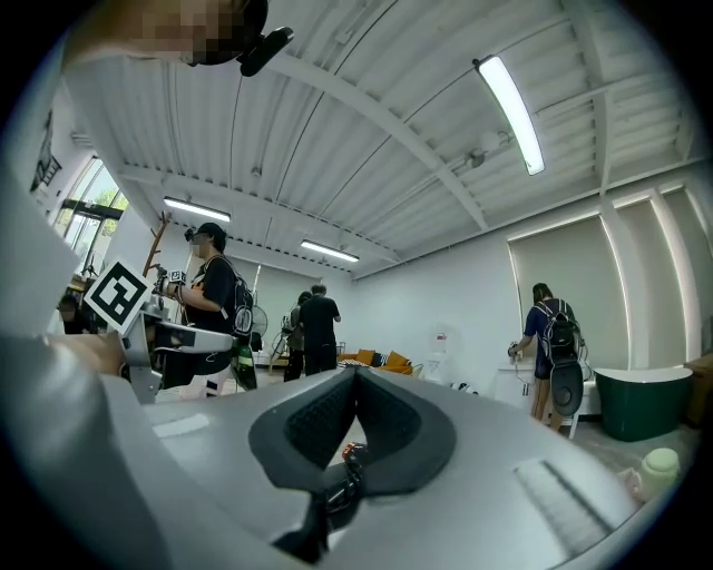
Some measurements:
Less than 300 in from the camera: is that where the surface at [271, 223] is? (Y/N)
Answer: Y
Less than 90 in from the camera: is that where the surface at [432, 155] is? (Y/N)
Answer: Y
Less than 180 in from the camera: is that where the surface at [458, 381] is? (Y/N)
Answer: Y
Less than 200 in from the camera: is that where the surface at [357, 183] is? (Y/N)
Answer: Y
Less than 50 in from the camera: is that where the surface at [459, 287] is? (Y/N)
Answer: N
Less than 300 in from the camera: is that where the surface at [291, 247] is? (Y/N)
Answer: Y
